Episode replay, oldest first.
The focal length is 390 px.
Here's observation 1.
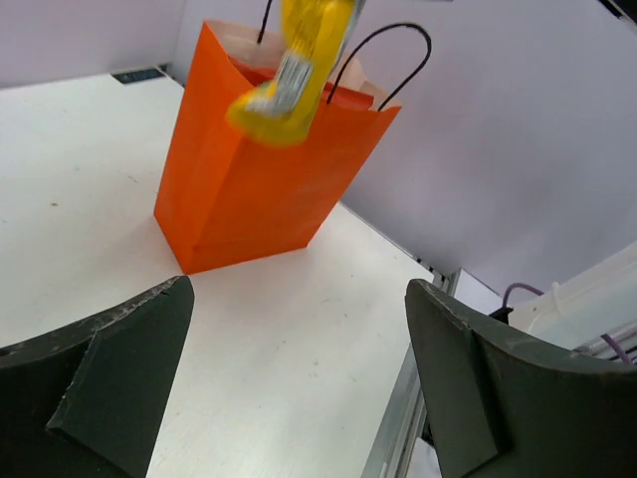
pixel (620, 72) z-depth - 53.0 cm
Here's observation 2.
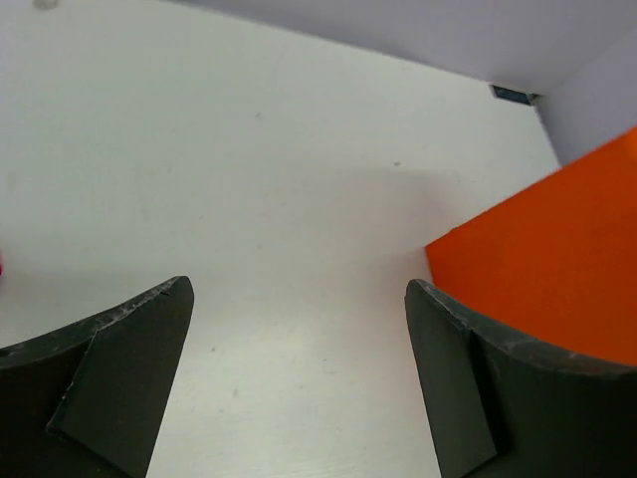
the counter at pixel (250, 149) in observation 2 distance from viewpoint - 47.3 cm
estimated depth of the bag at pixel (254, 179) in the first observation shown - 41.0 cm
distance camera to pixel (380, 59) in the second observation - 64.2 cm
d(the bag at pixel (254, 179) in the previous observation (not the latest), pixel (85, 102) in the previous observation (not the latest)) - 40.1 cm
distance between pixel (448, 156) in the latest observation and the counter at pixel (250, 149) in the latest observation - 32.4 cm
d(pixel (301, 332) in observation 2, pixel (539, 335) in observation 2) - 22.7 cm
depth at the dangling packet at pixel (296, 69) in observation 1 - 21.1 cm
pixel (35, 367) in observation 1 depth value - 6.7 cm
